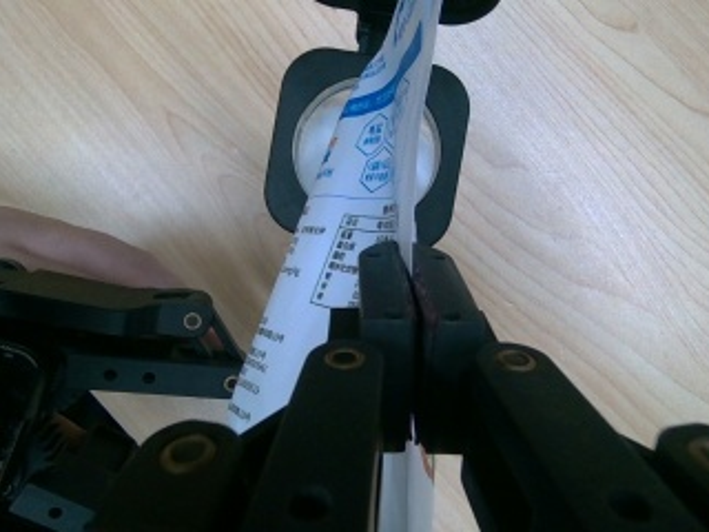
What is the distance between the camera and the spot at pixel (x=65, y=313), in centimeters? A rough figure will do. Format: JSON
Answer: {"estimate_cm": 12}
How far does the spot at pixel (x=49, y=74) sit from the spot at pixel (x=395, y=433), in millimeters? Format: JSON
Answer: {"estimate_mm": 290}
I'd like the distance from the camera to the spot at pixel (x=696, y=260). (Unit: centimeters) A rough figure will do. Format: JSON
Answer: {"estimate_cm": 26}
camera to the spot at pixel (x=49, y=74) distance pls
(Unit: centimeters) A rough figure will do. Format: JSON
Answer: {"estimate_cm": 27}
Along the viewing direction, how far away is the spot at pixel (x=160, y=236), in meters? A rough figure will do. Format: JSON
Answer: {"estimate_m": 0.27}
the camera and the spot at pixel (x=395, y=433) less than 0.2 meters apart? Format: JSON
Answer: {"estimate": true}
